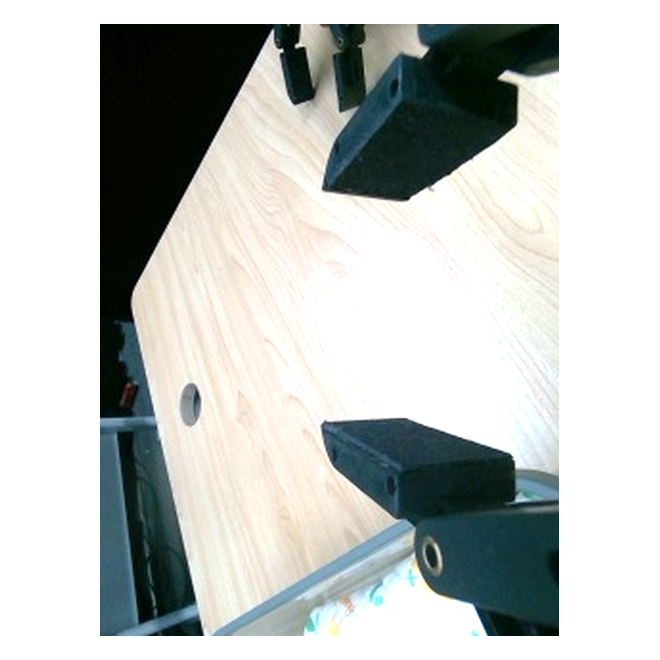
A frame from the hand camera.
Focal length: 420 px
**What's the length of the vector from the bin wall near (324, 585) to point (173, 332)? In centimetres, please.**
39.0

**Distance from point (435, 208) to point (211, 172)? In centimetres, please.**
32.6

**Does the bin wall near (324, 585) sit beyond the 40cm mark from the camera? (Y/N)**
N

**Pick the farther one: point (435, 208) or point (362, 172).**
point (435, 208)

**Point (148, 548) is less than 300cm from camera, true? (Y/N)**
Y

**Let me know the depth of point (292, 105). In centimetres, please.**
40.7

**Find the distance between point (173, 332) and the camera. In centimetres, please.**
52.1

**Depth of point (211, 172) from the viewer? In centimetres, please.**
50.3

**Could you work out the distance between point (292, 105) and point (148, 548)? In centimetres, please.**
201.8

